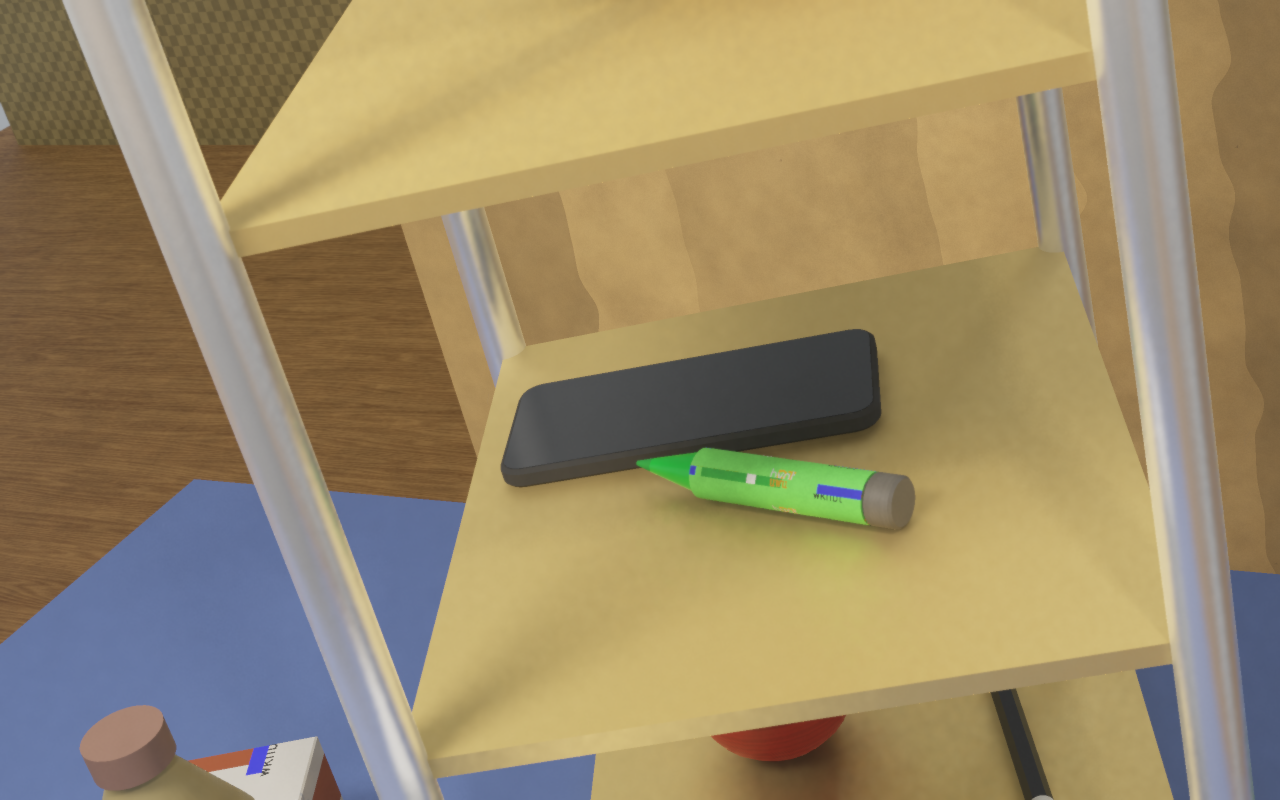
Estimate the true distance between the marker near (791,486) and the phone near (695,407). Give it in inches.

3.5 inches.

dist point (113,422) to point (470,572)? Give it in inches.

124.7 inches.

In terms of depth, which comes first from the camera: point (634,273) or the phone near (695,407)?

The phone near (695,407).

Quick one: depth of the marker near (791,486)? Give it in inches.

24.6 inches.

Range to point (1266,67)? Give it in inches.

40.0 inches.

